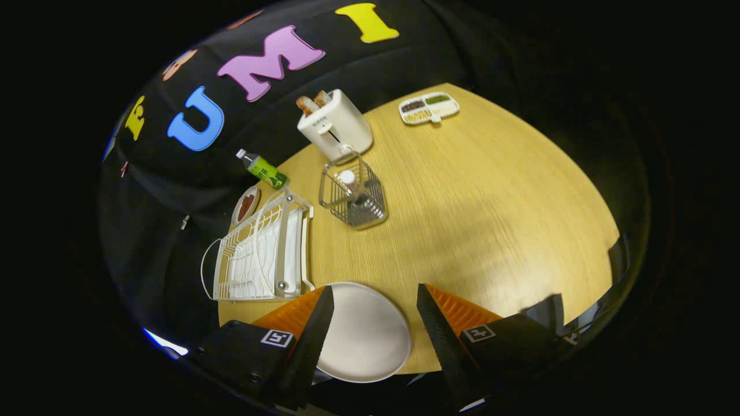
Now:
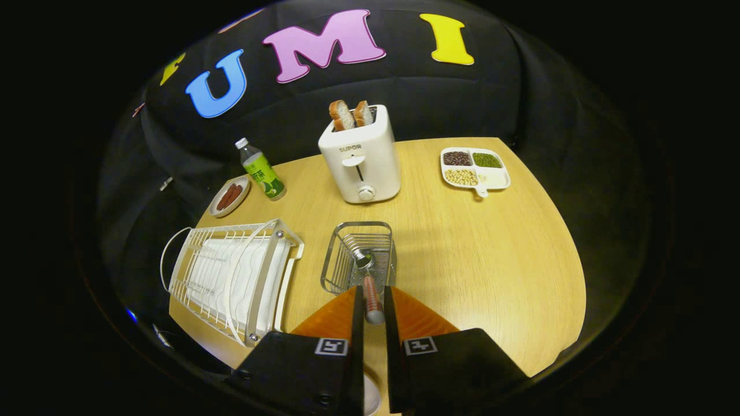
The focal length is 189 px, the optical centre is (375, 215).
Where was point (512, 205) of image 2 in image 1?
[468, 122]
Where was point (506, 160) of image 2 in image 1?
[454, 94]
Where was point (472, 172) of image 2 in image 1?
[426, 110]
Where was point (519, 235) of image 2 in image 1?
[481, 138]
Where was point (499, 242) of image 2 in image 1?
[464, 148]
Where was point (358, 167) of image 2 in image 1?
[332, 133]
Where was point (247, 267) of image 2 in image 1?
[275, 242]
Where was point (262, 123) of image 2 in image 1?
[251, 138]
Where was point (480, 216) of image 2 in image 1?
[441, 136]
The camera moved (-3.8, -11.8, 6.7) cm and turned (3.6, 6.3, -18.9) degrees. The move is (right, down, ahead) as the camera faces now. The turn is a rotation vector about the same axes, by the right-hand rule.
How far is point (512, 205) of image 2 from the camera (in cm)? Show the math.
In image 1: (468, 122)
Lens distortion: too large to triangulate
Depth by eye ≈ 29.5 cm
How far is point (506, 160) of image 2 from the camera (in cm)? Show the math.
In image 1: (454, 94)
Lens distortion: too large to triangulate
Depth by eye ≈ 38.6 cm
